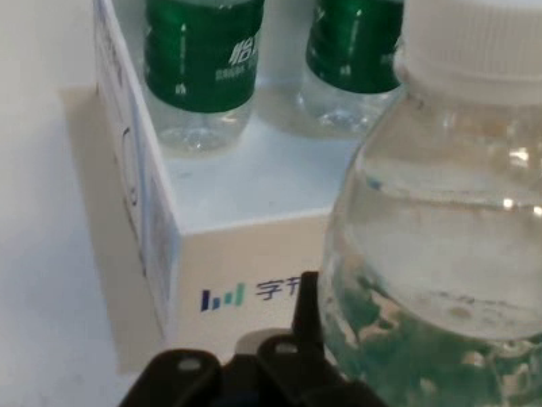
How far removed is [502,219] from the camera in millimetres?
135

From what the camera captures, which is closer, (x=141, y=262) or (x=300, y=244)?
(x=300, y=244)

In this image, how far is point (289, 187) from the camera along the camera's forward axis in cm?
43.6

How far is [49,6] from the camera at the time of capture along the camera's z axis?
539 mm

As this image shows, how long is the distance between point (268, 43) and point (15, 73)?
150 mm

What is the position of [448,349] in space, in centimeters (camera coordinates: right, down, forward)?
(3.1, 2.5, 14.3)

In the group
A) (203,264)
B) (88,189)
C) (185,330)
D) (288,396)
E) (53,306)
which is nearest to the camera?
(288,396)

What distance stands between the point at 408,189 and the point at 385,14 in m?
0.28

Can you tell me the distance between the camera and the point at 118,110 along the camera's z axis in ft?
1.31

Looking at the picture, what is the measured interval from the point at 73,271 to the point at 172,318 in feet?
0.24

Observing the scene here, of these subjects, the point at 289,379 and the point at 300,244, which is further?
the point at 300,244

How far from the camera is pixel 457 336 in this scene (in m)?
0.14

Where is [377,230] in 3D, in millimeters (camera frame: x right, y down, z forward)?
(19, 5, 144)

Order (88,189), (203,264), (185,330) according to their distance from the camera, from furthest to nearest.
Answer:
1. (88,189)
2. (185,330)
3. (203,264)

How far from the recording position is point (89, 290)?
14.72 inches

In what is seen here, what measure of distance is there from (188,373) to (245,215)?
286 millimetres

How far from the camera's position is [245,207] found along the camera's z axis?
1.380 feet

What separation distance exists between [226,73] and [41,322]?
146mm

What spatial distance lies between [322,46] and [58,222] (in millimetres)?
163

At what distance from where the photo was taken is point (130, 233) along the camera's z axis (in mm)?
402

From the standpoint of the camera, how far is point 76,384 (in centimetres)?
33.9

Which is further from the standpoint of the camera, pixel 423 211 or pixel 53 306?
pixel 53 306

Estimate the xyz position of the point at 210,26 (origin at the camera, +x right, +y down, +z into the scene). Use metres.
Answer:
(-0.028, -0.083, 0.380)
